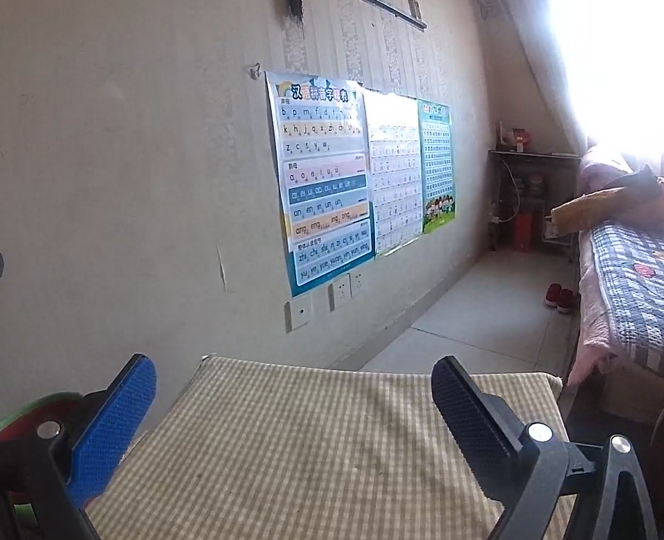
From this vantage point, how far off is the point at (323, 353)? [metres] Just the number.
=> 1.062
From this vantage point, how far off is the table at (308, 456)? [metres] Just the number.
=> 0.354
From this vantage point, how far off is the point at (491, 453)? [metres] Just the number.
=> 0.070
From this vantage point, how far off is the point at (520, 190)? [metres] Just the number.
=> 2.269
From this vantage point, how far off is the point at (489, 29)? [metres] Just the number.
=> 2.054
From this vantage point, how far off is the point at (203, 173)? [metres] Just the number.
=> 0.648
